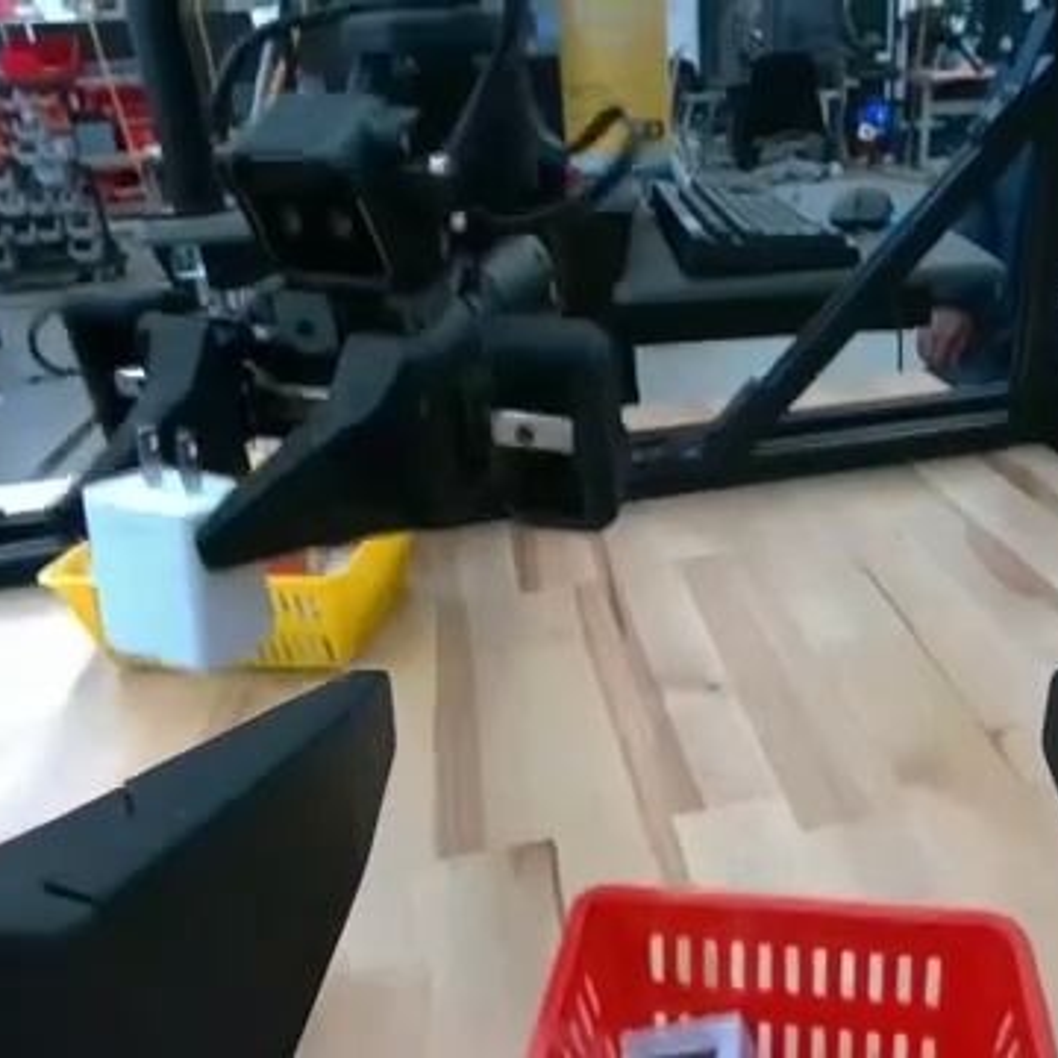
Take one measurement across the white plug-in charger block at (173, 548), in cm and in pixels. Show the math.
Physical span ≈ 5.3 cm
Edge pixels: (158, 467), (197, 672)
Apparent span = √((197 - 158)² + (672 - 467)²) = 209 px
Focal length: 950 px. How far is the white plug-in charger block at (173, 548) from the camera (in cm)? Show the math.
Depth = focal length · physical span / apparent span = 950 · 5.3 / 209 = 24.1 cm
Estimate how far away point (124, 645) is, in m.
0.248
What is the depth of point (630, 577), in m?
0.517
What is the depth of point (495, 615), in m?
0.492
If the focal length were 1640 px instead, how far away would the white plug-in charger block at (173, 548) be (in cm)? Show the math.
Depth = focal length · physical span / apparent span = 1640 · 5.3 / 209 = 41.6 cm
